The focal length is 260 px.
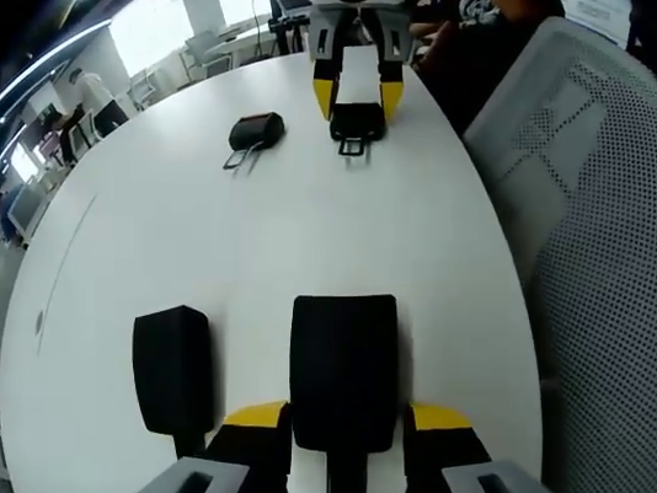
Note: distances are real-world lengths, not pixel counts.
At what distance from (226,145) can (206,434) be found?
26.9 centimetres

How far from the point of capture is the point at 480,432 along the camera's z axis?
92 mm

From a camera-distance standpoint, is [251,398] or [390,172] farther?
[390,172]

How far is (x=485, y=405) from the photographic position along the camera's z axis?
10.0 centimetres

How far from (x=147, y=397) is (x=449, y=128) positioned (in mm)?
330

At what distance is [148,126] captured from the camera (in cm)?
39.7

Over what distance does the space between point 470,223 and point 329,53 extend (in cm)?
20.1

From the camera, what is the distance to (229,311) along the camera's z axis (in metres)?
0.15

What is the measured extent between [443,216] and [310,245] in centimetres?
9.3

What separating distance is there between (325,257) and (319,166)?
8.9 centimetres

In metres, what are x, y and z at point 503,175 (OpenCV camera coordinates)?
(0.157, -0.070, 0.193)

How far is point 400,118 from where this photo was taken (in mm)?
245

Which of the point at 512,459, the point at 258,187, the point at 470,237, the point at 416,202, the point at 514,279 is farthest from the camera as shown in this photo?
the point at 258,187

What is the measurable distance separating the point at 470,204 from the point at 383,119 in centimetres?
11.8

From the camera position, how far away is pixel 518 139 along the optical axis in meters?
0.17

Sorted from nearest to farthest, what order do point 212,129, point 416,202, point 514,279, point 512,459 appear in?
point 512,459 < point 514,279 < point 416,202 < point 212,129

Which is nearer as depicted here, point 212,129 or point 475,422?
point 475,422

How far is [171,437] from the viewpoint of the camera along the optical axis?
109 mm

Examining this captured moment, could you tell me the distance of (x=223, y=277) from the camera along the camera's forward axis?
0.544 feet

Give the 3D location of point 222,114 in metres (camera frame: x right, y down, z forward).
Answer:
(-0.152, -0.191, 0.319)

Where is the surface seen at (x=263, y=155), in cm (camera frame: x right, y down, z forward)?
(-6.2, -8.8, 23.5)

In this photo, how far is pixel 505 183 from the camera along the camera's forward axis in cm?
19.1
